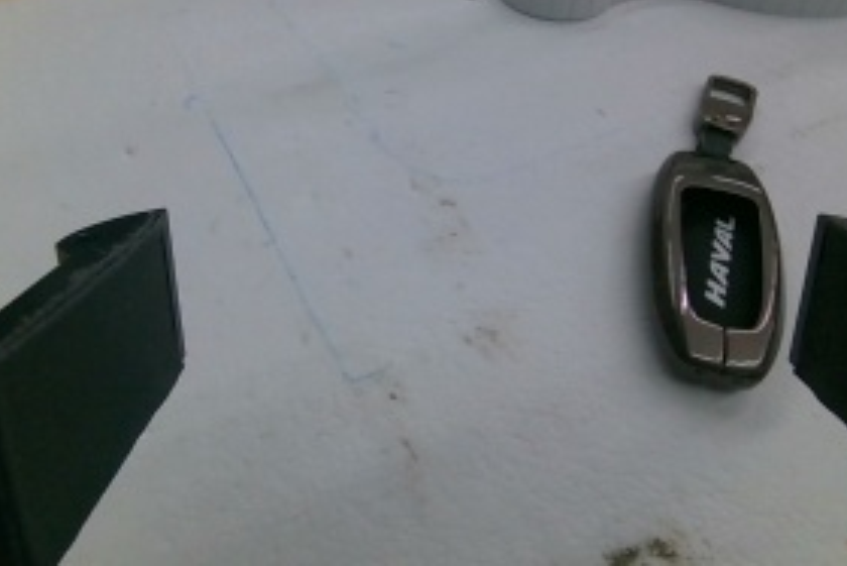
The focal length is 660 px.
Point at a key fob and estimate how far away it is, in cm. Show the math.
Location: (715, 252)
Edges: (654, 231), (775, 231)
Size in the image = 775 - 654 = 121 px
Real size ~ 3.9 cm
Distance from the camera = focal length * real size / size in the image = 660 * 3.9 / 121 = 21.3 cm
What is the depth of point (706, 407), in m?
0.185
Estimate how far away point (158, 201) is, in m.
0.230
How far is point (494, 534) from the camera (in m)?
0.159
